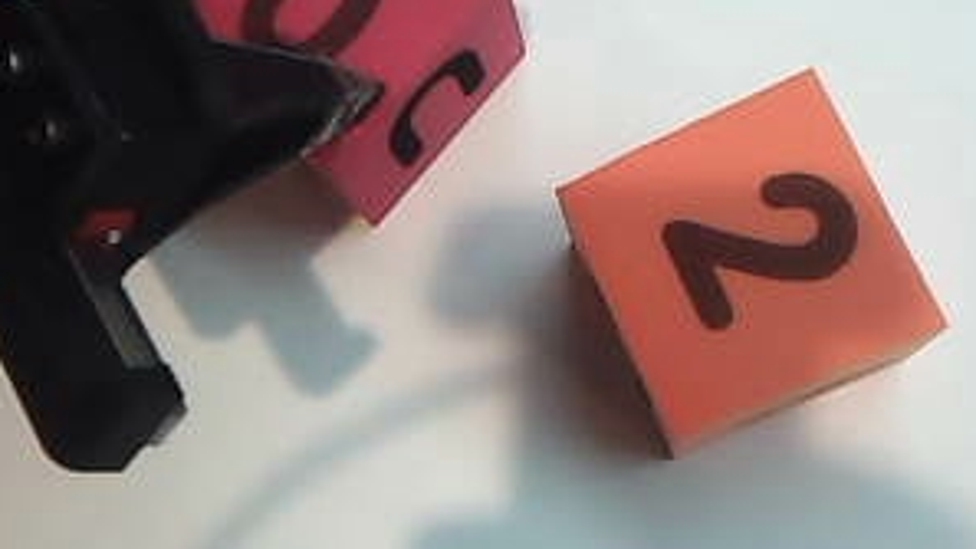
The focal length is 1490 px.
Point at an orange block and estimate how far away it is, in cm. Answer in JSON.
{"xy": [747, 254], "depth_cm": 26.2}
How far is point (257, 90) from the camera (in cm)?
22.8
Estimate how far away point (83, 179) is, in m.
0.185
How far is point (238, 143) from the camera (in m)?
0.226
